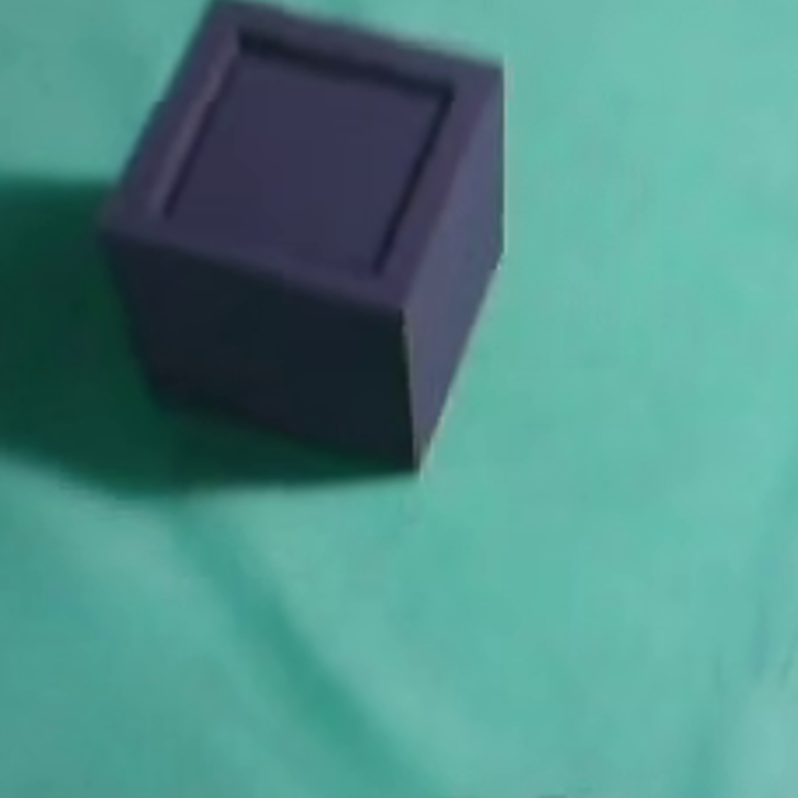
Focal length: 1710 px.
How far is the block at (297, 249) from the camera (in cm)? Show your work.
Physical span ≈ 10.9 cm
Opposite edges: (245, 421), (365, 29)
Span in pixels = √((365 − 245)² + (421 − 29)²) = 410 px
Distance = focal length × physical span / span in pixels = 1710 × 10.9 / 410 = 45.5 cm
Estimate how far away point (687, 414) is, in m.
0.480
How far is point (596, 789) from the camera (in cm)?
43.1
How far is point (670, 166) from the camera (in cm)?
52.0
